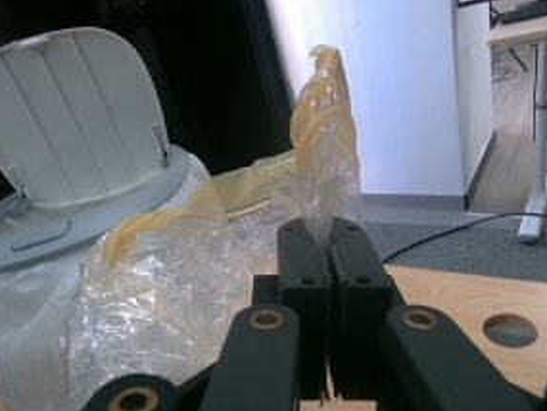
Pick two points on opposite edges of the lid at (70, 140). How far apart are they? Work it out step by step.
Actual size ~ 15.4 cm
Endpoints: (41, 35), (88, 201)
Size in the image = sqrt((88 - 41)**2 + (201 - 35)**2) = 173 px
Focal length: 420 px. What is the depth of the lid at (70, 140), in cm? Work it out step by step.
Distance from the camera = focal length * actual size / size in the image = 420 * 15.4 / 173 = 37.4 cm
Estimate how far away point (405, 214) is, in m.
1.870
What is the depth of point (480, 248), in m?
1.513
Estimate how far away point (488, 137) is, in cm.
209.4
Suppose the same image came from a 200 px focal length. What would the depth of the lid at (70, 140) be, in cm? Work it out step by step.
Distance from the camera = focal length * actual size / size in the image = 200 * 15.4 / 173 = 17.8 cm
